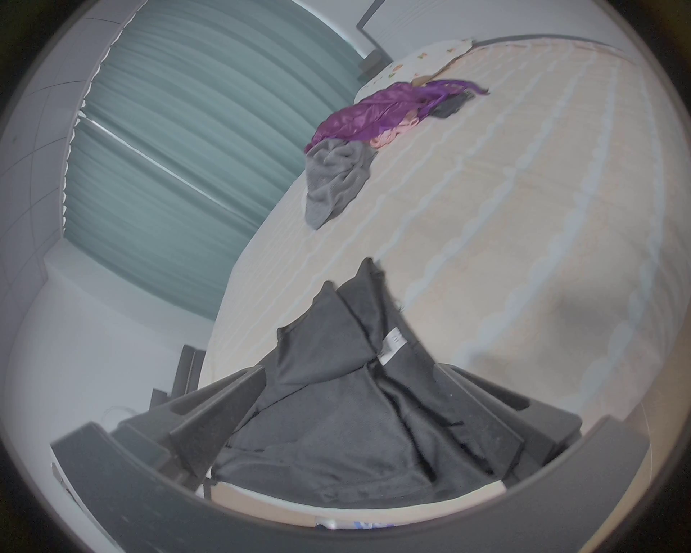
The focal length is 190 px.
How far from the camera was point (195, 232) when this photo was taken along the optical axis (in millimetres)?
1466

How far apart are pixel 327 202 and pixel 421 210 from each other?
0.703 feet

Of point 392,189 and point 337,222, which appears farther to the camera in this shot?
point 337,222

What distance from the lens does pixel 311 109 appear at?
1115 mm

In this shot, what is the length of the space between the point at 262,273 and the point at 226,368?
1.060 feet

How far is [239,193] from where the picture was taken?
4.517 ft

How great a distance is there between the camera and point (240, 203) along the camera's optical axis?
1.430 m

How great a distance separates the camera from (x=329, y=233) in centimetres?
36.6

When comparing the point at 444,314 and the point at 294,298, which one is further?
the point at 294,298

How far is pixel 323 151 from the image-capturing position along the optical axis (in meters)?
0.351

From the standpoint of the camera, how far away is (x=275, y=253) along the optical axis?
0.588 m

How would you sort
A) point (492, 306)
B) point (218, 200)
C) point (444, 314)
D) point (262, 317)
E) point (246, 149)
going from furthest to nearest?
1. point (218, 200)
2. point (246, 149)
3. point (262, 317)
4. point (444, 314)
5. point (492, 306)

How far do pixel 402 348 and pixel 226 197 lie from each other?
1.784 m

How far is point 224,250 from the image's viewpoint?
1.663 meters

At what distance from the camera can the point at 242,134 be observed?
3.592 feet

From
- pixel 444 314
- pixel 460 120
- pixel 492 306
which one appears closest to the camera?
pixel 492 306

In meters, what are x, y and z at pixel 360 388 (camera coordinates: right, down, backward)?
(0.014, 0.105, -0.159)

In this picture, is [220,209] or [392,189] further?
[220,209]

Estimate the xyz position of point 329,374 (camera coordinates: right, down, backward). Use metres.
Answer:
(-0.017, 0.106, -0.189)

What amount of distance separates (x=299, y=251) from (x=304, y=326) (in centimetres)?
21.4

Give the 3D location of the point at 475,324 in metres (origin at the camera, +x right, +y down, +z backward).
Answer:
(0.099, 0.036, -0.121)

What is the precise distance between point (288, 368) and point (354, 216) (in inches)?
10.72

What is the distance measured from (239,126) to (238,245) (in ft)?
3.492
